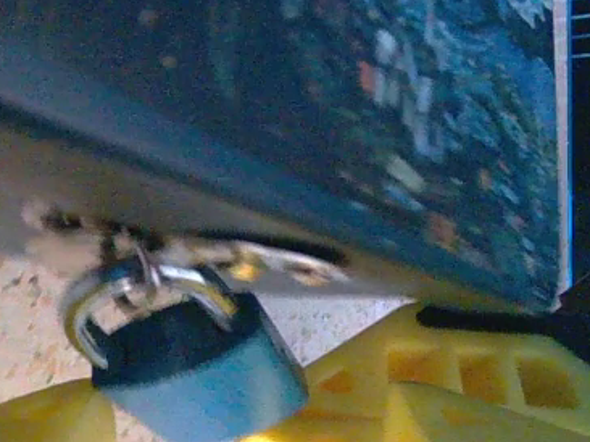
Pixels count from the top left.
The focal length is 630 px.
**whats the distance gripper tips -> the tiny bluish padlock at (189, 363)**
Something like 0.8 in.

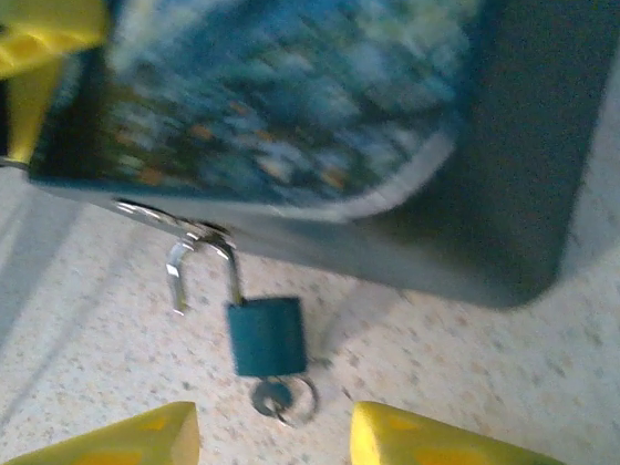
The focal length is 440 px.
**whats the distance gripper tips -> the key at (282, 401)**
Something like 2.2 in.

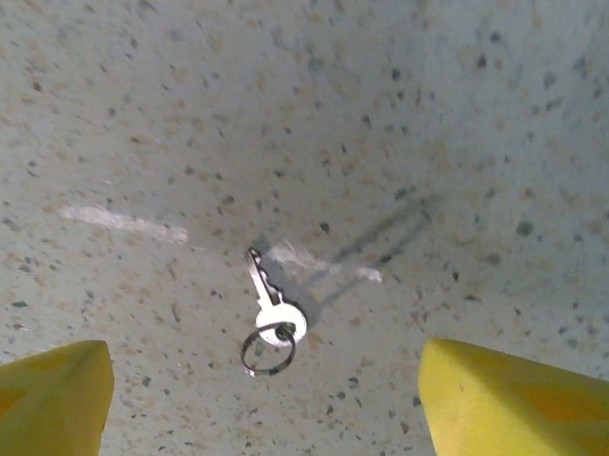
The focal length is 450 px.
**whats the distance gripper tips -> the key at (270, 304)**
Something like 1.2 in.

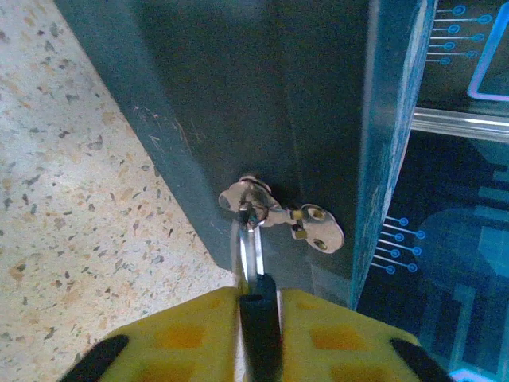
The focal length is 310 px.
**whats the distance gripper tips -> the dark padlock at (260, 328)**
Something like 0.4 in.

